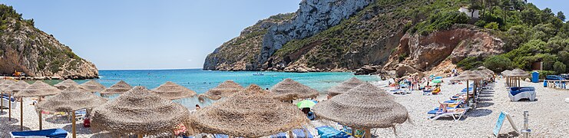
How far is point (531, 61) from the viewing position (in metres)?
31.9

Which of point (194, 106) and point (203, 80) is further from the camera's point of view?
point (203, 80)

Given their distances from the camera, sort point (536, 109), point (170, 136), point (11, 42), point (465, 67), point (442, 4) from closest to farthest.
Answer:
point (170, 136)
point (536, 109)
point (465, 67)
point (11, 42)
point (442, 4)

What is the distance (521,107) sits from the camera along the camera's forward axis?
12781mm

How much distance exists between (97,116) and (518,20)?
197 ft

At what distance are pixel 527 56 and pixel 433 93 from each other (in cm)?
1865

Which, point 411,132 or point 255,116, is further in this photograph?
point 411,132

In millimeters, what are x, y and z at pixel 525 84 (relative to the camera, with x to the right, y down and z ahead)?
(16809, 1097, 23047)

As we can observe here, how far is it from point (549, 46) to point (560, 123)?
97.0 ft

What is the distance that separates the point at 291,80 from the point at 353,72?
205 ft

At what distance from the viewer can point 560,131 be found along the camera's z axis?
27.2ft

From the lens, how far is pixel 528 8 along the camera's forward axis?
202ft

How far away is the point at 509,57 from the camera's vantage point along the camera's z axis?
117 feet

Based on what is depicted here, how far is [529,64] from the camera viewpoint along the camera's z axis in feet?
105

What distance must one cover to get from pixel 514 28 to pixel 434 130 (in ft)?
133

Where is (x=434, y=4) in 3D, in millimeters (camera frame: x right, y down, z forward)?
(29894, -12801, 66000)

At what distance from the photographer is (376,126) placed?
6309 millimetres

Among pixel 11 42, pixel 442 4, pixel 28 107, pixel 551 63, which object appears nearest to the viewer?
pixel 28 107

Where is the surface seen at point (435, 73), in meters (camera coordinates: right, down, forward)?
(18.92, 0.62, 41.34)

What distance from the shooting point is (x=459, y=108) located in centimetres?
1225

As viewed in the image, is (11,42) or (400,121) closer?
(400,121)

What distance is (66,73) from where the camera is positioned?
57.2 metres

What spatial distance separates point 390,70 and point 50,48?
5926 cm
